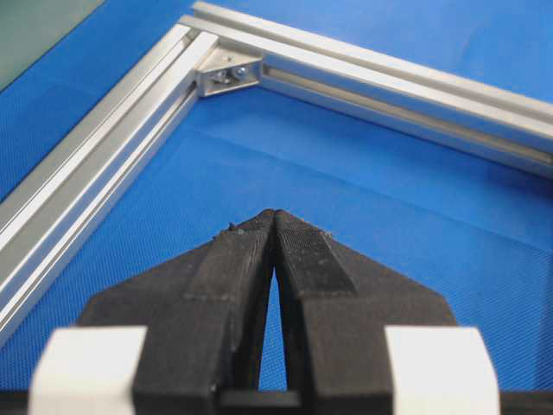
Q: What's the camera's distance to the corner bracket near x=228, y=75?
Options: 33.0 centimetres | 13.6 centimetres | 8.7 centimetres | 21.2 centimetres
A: 33.0 centimetres
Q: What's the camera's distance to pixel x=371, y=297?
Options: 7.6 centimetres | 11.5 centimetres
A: 7.6 centimetres
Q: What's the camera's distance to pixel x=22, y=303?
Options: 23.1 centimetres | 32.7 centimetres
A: 23.1 centimetres
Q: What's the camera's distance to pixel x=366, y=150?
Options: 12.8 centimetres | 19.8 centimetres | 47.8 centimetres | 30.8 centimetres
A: 30.8 centimetres
